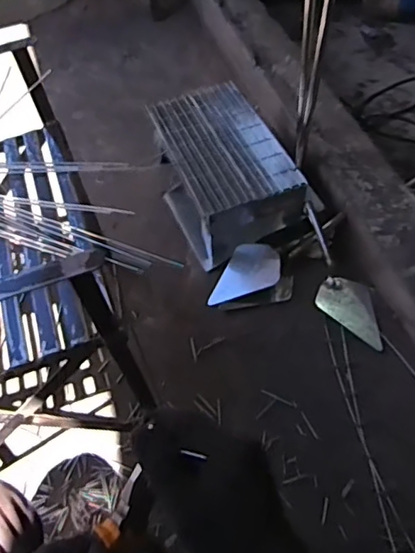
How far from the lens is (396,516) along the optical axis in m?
0.914

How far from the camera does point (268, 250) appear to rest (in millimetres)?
1150

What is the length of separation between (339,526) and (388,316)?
40.7cm

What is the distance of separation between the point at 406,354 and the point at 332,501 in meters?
0.321

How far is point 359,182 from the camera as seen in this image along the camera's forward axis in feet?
3.923

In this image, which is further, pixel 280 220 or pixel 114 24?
pixel 114 24

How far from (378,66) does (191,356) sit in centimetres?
150.0

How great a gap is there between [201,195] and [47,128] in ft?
1.156

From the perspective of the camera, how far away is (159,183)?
52.76 inches

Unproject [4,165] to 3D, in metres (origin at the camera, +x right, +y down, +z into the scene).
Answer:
(-0.321, -0.176, 0.818)

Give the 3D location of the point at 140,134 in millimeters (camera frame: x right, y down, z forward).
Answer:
(-190, -403, 1467)

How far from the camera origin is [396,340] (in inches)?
42.89

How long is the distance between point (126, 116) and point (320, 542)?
1.157m

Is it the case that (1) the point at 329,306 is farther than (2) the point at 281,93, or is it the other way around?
(2) the point at 281,93

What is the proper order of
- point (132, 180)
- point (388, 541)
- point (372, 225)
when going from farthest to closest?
point (132, 180) > point (372, 225) > point (388, 541)

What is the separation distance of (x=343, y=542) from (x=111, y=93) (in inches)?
51.55

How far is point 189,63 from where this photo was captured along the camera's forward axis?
163.7cm

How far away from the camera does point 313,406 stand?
3.321 ft

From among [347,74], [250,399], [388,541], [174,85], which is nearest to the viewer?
[388,541]

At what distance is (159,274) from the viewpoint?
118.3 centimetres

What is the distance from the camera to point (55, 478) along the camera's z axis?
951 mm

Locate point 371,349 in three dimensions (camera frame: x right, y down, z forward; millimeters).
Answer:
(318, 138, 1082)

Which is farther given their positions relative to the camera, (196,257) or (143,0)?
(143,0)
